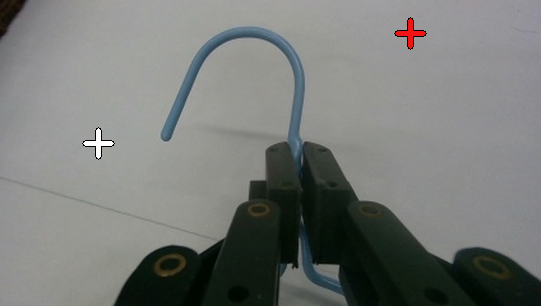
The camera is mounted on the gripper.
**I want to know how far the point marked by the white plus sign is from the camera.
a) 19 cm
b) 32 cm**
a

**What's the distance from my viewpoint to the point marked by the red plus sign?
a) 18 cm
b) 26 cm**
a

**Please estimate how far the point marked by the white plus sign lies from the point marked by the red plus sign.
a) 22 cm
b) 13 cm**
a

